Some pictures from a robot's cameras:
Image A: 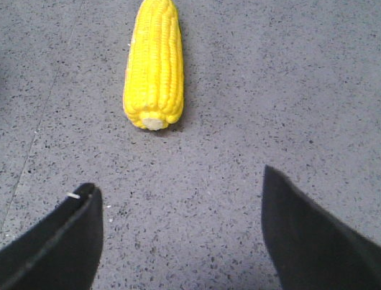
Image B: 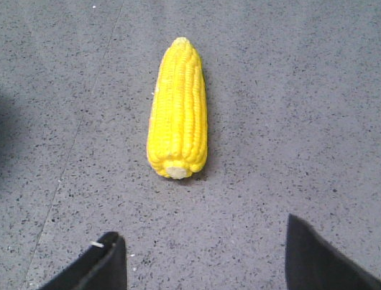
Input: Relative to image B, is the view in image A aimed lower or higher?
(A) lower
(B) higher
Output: (A) lower
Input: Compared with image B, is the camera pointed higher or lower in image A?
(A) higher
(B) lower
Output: (B) lower
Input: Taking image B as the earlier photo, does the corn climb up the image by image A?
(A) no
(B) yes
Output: (B) yes
